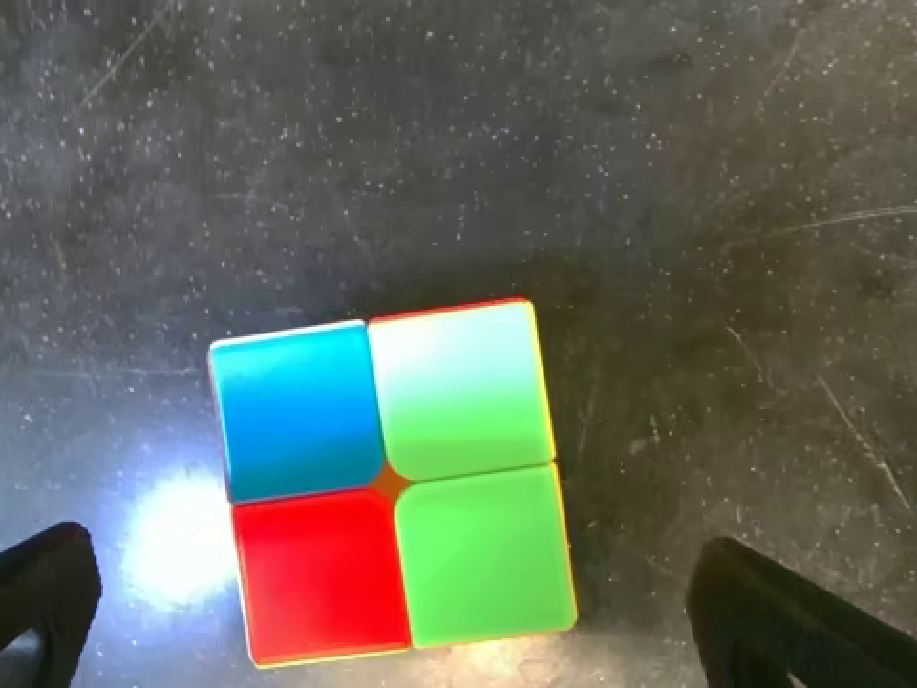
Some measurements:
the coloured cube at (293, 375) est. width: 0.023 m.
the colour cube at (394, 494) grip opening: 0.047 m.
measured depth of the coloured cube at (293, 375): 0.092 m.
